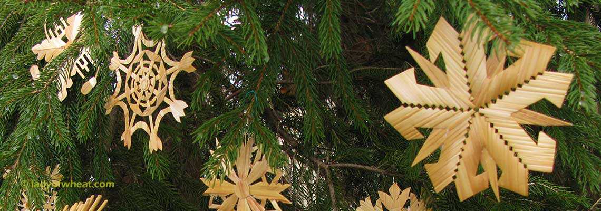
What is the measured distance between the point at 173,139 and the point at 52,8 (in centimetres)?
31

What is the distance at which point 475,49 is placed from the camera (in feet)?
1.42

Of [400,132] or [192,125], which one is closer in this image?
[400,132]

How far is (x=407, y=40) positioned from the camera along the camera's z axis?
0.88m

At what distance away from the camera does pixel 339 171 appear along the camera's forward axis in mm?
812

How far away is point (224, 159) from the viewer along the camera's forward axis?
54cm

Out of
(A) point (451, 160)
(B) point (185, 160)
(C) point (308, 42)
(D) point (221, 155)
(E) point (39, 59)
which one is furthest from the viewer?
(B) point (185, 160)

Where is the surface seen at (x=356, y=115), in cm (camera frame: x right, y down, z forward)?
(7, 1, 65)

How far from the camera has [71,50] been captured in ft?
2.36

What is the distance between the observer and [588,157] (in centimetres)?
54

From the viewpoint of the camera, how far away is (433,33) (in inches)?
17.4

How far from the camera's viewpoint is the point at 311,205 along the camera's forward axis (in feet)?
2.64

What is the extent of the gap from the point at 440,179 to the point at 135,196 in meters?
0.51

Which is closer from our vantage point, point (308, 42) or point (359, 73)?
point (308, 42)

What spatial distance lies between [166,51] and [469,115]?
0.44m

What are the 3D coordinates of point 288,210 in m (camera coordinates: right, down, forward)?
(-0.02, 0.16, 0.82)

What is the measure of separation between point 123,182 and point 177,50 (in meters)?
0.25

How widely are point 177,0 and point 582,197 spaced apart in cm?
53

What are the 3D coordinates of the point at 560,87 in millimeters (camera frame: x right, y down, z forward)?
(202, -14, 408)

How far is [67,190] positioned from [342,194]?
392mm

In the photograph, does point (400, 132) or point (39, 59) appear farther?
point (39, 59)

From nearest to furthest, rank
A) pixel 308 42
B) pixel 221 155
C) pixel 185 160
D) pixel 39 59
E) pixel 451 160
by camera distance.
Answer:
1. pixel 451 160
2. pixel 221 155
3. pixel 308 42
4. pixel 39 59
5. pixel 185 160

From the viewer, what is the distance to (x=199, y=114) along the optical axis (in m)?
0.81
